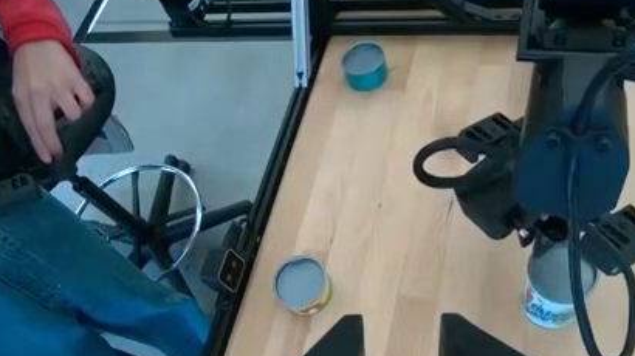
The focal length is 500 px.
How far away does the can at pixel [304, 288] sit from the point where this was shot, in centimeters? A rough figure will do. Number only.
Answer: 58
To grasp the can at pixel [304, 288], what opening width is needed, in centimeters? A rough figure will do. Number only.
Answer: 6
